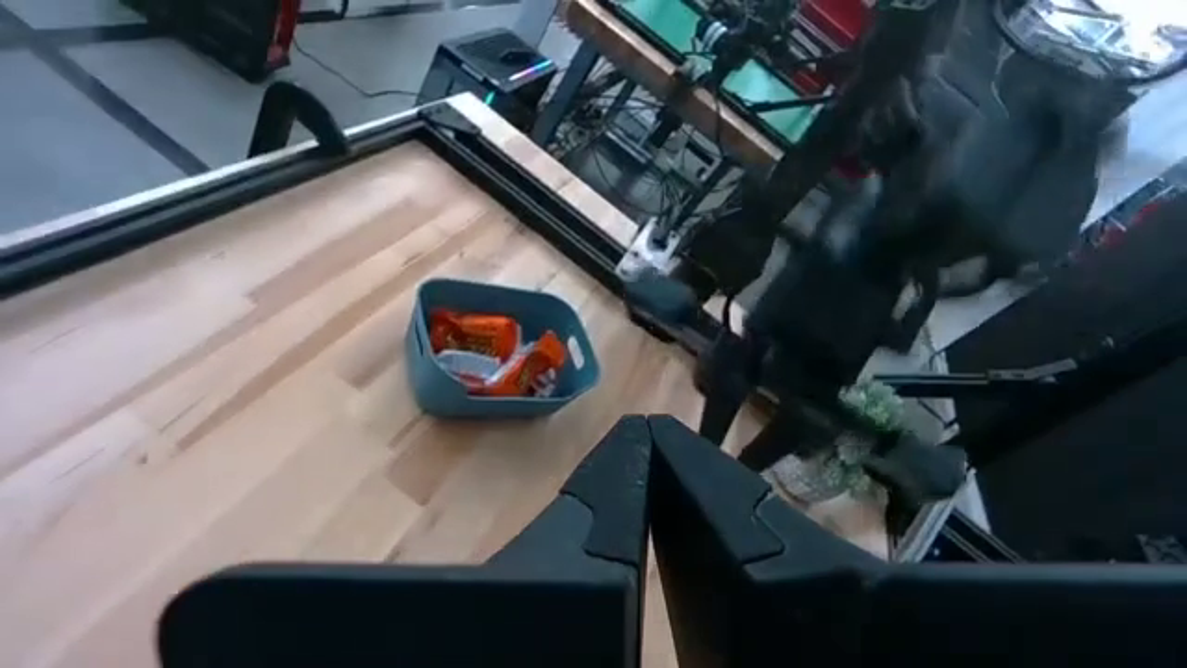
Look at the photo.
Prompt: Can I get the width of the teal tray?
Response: 16.1 centimeters

